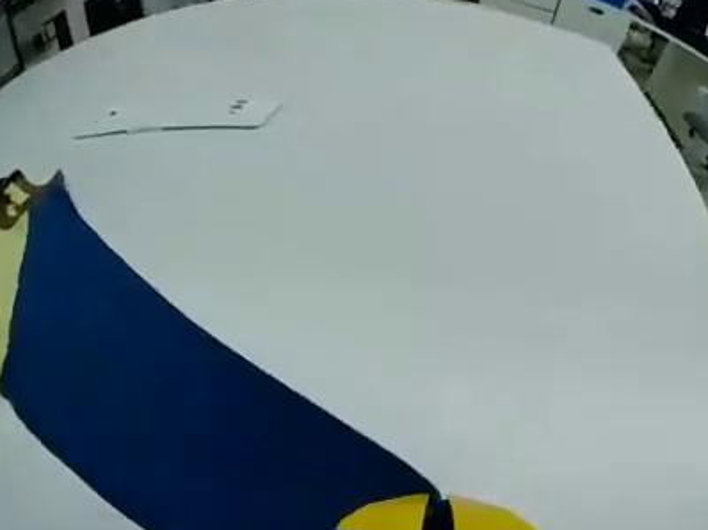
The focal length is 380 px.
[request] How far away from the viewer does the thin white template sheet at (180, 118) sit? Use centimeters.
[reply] 34cm.
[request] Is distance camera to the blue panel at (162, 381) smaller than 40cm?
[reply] Yes.
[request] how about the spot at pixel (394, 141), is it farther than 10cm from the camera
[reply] Yes.
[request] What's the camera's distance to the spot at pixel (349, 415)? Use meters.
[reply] 0.16m.
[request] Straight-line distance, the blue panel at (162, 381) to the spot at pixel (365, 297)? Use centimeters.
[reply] 12cm.
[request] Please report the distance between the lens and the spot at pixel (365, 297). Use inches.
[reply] 8in.
